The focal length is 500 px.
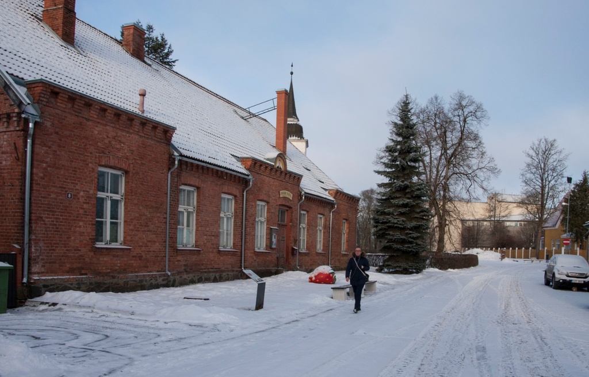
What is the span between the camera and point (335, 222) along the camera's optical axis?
29.8 meters

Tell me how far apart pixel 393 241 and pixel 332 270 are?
36.4 feet

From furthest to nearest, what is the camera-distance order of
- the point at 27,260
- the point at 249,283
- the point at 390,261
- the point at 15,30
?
the point at 390,261 > the point at 249,283 > the point at 15,30 > the point at 27,260

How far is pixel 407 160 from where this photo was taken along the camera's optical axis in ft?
103

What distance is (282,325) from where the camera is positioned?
33.6 ft

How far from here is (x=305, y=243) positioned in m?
26.1

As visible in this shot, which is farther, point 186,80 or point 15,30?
point 186,80

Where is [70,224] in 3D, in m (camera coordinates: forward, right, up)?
(11.84, -5.28, -0.86)

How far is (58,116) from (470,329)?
10334 millimetres

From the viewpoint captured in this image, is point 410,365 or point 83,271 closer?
point 410,365

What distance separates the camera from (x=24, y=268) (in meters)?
10.7

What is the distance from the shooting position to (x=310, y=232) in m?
26.5

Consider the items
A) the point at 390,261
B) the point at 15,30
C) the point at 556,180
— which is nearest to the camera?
the point at 15,30

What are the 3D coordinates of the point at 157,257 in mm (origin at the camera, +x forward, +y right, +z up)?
(14797, -4041, -2025)

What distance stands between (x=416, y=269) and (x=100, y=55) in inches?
848

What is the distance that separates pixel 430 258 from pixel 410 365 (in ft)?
103

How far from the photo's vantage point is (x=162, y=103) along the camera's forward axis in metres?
18.7

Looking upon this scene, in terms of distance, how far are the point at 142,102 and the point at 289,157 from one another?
1448cm

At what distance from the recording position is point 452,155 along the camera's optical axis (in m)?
41.9

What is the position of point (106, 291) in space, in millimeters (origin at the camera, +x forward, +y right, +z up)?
(12703, -4749, -2611)

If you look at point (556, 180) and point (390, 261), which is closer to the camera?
point (390, 261)

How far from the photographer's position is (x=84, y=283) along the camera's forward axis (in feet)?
39.5

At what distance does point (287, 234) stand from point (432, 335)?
14264 millimetres
